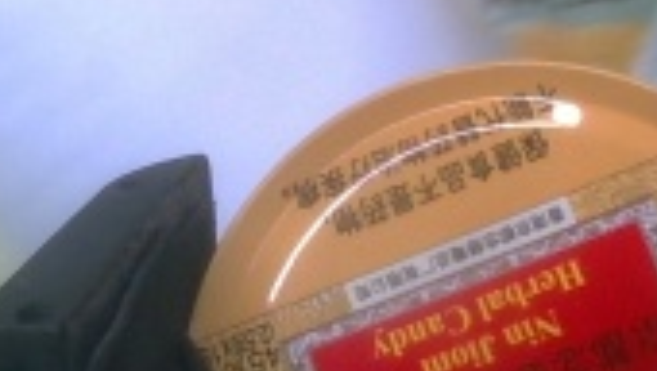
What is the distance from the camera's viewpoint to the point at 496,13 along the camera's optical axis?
10.66 inches

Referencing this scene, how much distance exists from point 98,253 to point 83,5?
0.221m

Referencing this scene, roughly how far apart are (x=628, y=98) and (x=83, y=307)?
0.049 metres

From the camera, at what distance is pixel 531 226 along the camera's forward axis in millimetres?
73

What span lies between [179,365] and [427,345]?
0.89 inches

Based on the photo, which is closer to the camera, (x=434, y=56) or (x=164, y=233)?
(x=164, y=233)

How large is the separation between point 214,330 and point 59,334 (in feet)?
0.058

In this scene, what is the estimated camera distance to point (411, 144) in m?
0.076

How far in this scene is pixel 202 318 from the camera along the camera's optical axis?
0.080 metres

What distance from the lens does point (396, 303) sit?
7.4 cm

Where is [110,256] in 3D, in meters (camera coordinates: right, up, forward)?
(-0.018, -0.006, 0.073)

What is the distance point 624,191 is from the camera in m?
0.072

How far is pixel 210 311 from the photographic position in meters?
0.079

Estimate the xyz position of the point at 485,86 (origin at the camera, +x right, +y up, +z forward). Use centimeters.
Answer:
(1.4, 0.9, 7.6)

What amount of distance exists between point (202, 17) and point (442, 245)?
0.705 feet

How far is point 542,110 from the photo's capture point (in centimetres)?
7.4

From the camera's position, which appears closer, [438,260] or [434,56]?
[438,260]

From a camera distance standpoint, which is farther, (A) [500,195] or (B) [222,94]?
(B) [222,94]

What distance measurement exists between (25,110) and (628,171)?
22.3cm

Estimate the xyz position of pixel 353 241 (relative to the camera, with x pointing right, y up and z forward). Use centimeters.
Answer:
(0.3, -0.5, 7.5)

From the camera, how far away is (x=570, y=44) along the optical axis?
263 millimetres
